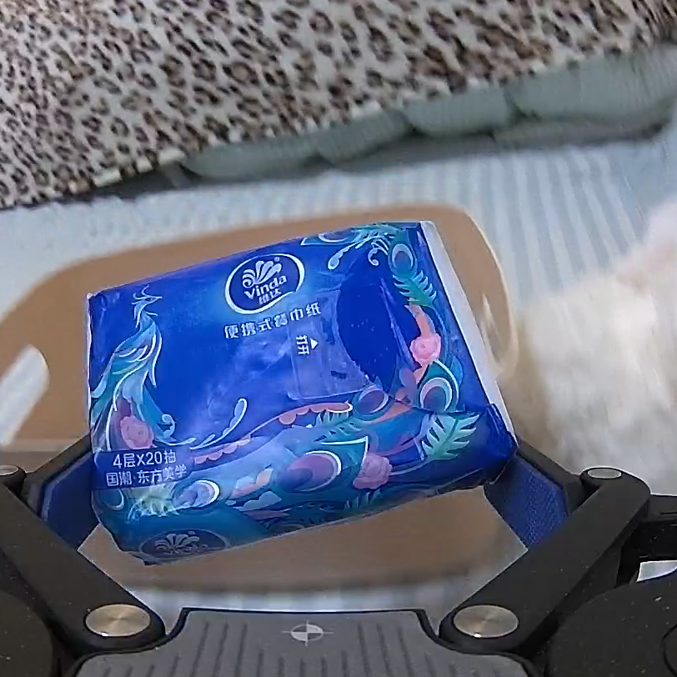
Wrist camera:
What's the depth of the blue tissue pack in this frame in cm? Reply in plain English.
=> Its depth is about 12.1 cm.
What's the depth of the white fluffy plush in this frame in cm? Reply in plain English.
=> Its depth is about 23.4 cm.
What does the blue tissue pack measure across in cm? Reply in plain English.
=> Maybe 8.1 cm.
